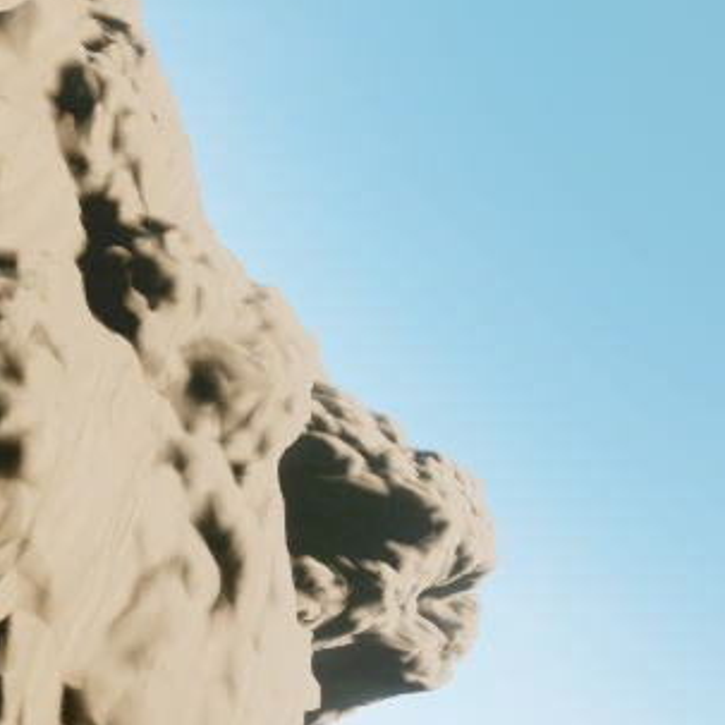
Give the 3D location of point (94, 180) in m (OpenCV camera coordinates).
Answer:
(-12.15, -8.17, 34.82)

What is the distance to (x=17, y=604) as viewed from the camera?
20.7m

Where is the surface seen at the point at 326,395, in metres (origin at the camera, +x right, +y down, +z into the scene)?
(-2.50, 2.29, 51.28)

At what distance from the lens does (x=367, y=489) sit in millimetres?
47425

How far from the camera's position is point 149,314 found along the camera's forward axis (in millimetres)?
32173

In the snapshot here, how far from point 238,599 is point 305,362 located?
47.6 ft

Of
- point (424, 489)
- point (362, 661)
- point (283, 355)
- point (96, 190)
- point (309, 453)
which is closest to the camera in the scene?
point (96, 190)

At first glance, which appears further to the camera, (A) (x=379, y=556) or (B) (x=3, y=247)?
(A) (x=379, y=556)

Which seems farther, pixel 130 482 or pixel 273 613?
pixel 273 613

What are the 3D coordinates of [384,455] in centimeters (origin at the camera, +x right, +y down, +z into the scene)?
(130, 613, 4984)

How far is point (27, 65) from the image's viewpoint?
3297 cm

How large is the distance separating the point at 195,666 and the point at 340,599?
21288 mm

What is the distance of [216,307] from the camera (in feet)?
116

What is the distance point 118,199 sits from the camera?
117 ft

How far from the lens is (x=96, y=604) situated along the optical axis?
891 inches

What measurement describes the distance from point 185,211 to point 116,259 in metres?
8.49

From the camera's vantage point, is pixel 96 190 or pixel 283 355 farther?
pixel 283 355

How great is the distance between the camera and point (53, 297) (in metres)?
27.3

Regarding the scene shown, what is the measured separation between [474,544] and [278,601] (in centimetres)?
3013

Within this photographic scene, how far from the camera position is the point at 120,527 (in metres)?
24.6

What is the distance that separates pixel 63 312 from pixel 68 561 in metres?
9.44

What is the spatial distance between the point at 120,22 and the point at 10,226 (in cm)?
2536

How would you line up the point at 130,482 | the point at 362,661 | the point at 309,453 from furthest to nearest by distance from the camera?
the point at 362,661, the point at 309,453, the point at 130,482
